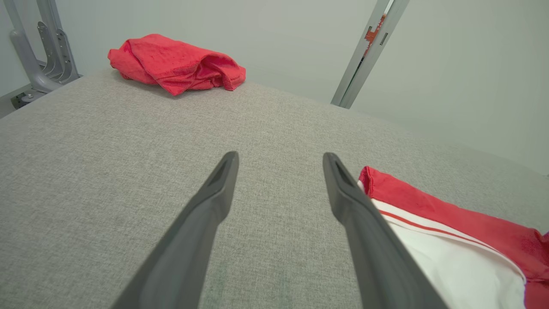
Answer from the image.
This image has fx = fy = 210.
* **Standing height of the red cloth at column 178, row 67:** 5 centimeters
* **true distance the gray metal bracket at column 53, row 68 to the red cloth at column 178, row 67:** 84 centimeters
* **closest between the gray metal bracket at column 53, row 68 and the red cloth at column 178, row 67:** the red cloth
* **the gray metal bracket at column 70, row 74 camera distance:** 76 centimeters
